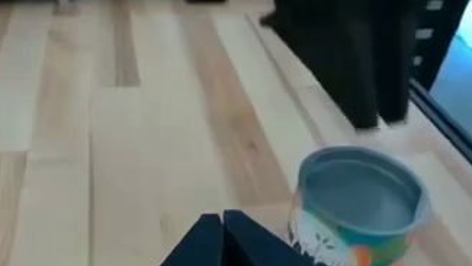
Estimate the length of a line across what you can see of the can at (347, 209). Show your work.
Real span ≈ 5.8 cm
Opposite edges: (298, 183), (409, 243)
Span in the image = √((409 - 298)² + (243 - 183)²) = 126 px
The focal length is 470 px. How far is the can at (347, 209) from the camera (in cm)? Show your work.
Depth = focal length × real span / span in the image = 470 × 5.8 / 126 = 21.6 cm
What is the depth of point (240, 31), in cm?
49.7
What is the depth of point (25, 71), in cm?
42.1
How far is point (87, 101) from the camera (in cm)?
38.7
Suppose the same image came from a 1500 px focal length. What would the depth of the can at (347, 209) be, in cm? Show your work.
Depth = focal length × real span / span in the image = 1500 × 5.8 / 126 = 69.0 cm
